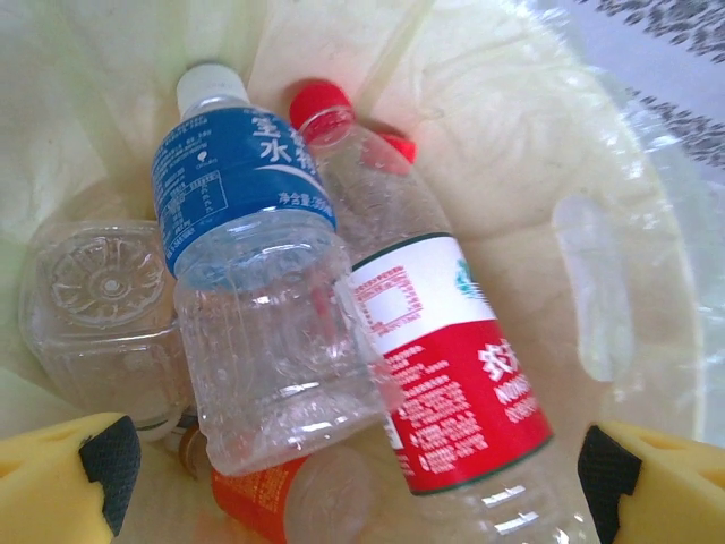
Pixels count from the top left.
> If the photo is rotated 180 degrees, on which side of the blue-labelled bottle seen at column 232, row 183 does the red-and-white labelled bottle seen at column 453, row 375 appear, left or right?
left
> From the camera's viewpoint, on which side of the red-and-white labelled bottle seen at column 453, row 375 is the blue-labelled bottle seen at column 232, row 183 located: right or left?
left
